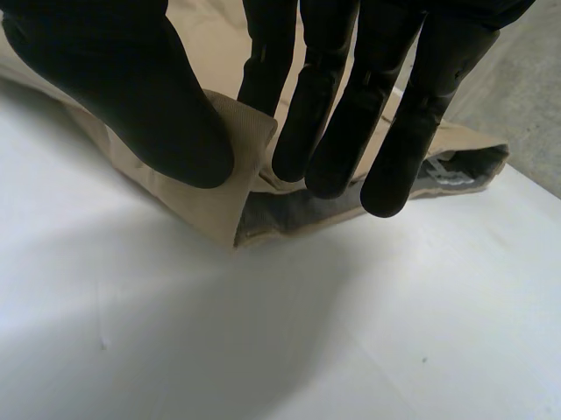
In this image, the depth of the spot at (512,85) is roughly 52.8 centimetres.
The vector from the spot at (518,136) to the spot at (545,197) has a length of 11.1 centimetres.
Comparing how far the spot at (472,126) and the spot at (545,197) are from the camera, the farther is the spot at (472,126).
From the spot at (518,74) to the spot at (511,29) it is 6.9 centimetres.
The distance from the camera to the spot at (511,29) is 51.9 centimetres.
